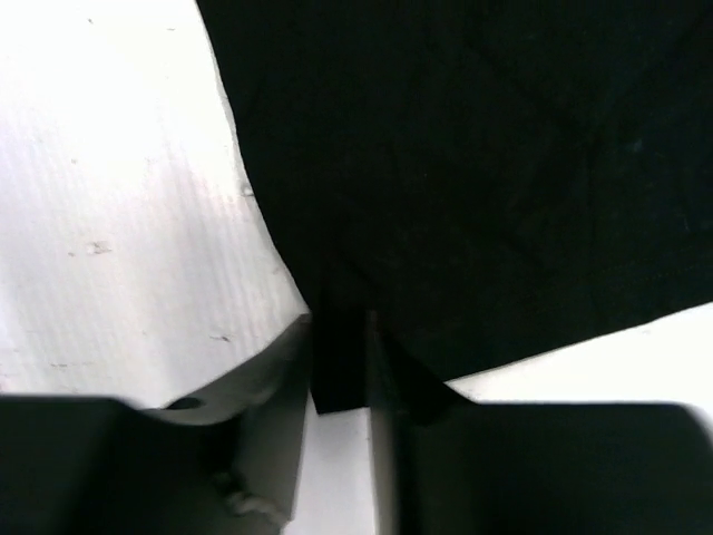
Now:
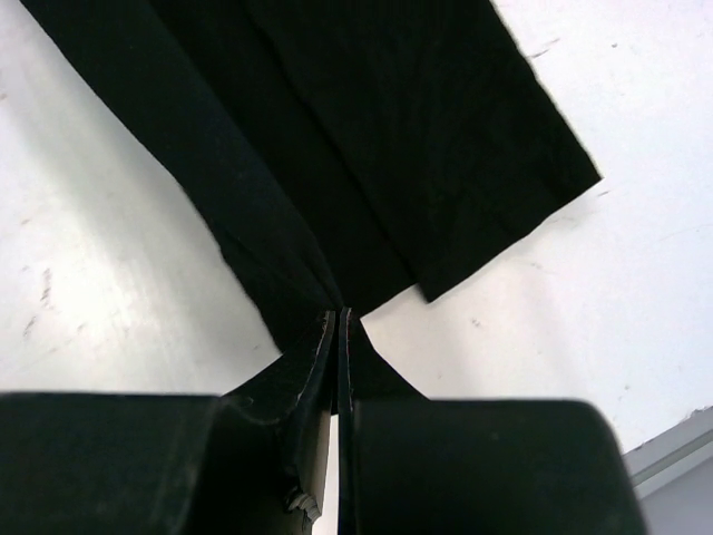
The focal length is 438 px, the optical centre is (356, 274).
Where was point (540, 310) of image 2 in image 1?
out of view
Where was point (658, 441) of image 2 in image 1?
out of view
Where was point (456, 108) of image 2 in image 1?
out of view
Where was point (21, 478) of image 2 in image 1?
on the gripper
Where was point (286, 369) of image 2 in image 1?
on the gripper
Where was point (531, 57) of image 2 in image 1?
out of view
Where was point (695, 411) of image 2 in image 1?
out of view
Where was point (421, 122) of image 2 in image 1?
out of view
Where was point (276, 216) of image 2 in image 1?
moved
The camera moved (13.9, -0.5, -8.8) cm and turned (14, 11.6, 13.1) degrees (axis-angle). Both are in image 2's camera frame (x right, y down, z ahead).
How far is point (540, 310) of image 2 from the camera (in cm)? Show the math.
In image 1: out of view, so can't triangulate
Depth ≈ 28.6 cm
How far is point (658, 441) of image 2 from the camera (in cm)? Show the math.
In image 1: out of view, so can't triangulate
Depth ≈ 30.7 cm
